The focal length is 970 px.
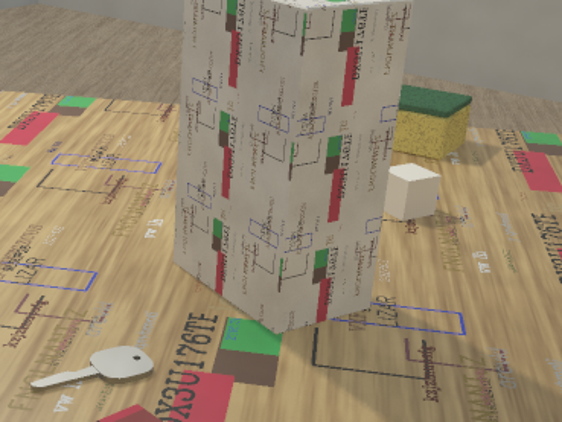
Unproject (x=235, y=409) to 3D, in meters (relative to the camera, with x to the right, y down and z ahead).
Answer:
(-0.020, 0.090, 0.437)

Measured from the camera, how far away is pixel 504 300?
0.569m

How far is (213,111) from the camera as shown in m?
0.518

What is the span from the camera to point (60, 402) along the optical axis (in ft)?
1.400

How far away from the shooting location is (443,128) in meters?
0.789

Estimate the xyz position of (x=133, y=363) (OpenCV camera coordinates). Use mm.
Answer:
(-70, 73, 459)

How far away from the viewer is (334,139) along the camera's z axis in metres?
0.483

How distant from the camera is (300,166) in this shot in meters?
0.476

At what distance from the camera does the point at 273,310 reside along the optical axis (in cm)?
50.4

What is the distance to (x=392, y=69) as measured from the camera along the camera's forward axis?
0.491 meters

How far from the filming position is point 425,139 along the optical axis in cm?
79.8
